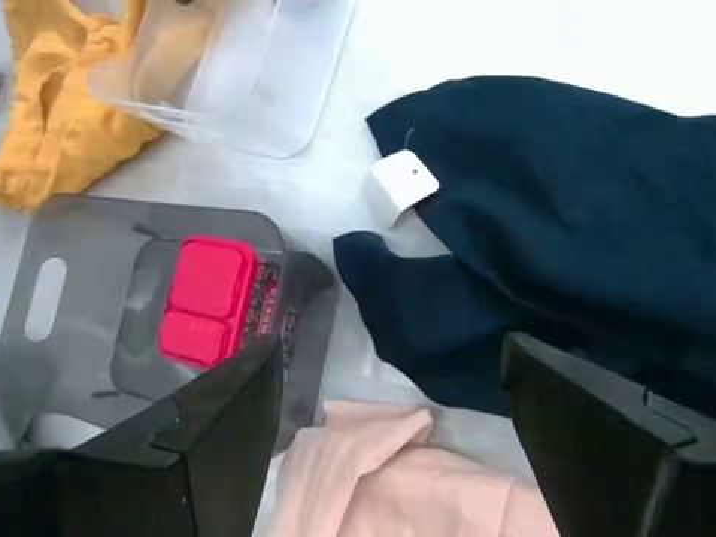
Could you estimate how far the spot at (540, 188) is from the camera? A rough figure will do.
27 cm
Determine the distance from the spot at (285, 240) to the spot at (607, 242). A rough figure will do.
16 cm
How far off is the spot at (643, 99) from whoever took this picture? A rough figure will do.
27 cm
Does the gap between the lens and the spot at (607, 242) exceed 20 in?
nope
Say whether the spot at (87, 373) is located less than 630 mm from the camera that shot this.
yep
